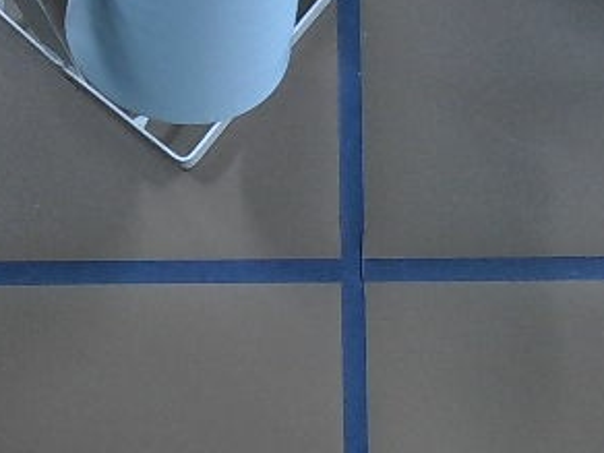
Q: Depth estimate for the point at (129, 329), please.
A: It's roughly 39.3 cm from the lens.
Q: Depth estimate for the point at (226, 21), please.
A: It's roughly 28.1 cm from the lens.
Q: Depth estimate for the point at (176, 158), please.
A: It's roughly 39.7 cm from the lens.
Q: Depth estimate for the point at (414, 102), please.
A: It's roughly 41.6 cm from the lens.
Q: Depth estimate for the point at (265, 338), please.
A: It's roughly 39.5 cm from the lens.
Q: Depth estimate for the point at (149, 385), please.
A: It's roughly 38.9 cm from the lens.
